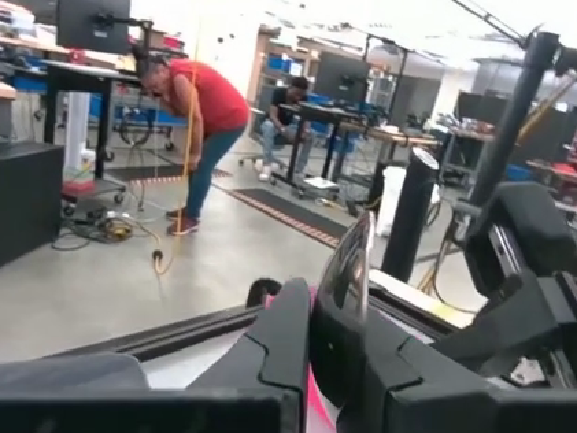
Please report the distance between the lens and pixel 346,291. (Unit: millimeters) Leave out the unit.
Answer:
87
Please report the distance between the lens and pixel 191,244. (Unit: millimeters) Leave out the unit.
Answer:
3017
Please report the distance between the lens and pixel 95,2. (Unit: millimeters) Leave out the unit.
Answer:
2811
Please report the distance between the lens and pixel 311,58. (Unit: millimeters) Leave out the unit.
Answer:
5310
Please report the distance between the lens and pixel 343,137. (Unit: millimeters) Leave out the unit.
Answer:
4819
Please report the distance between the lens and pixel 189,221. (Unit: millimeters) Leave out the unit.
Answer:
3237
